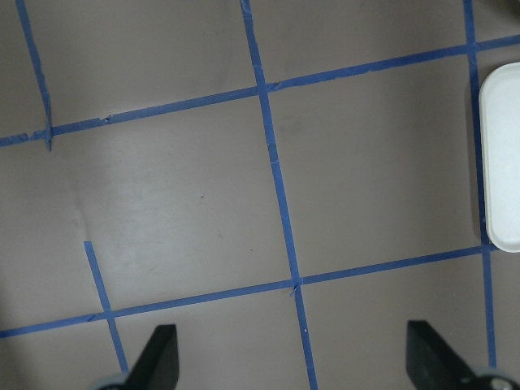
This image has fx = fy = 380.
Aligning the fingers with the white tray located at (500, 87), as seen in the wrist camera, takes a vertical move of 150 mm up.
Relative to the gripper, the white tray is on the right.
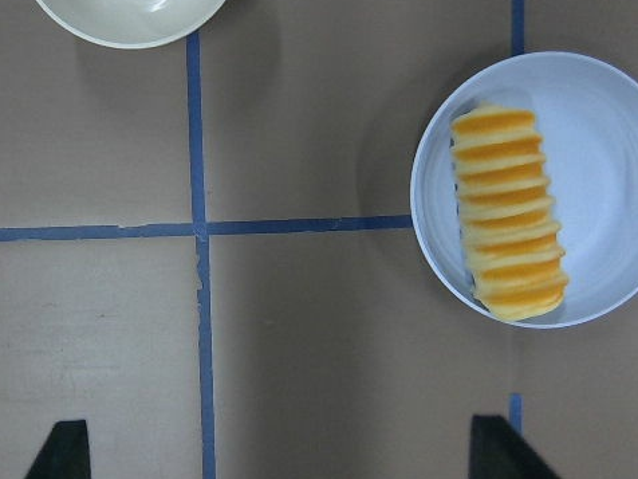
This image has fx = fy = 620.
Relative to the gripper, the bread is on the right.
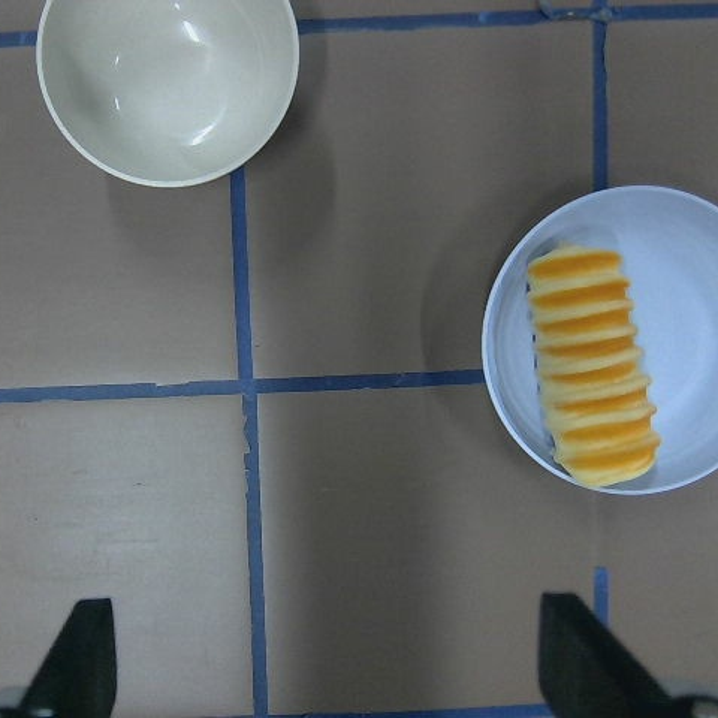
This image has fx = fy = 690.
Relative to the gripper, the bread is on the right.
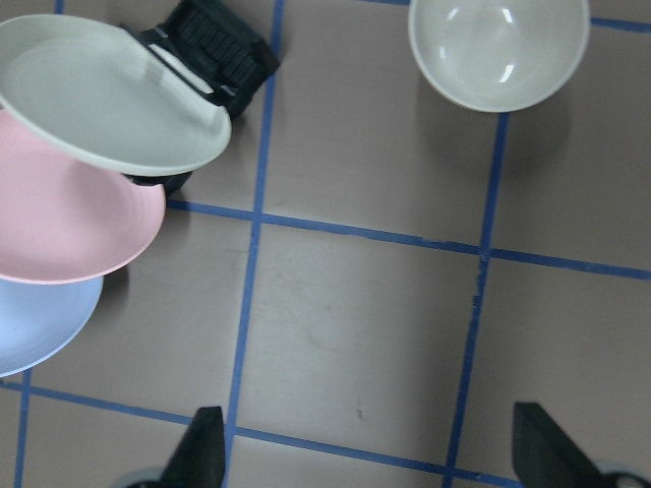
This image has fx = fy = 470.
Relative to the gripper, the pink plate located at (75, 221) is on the left.
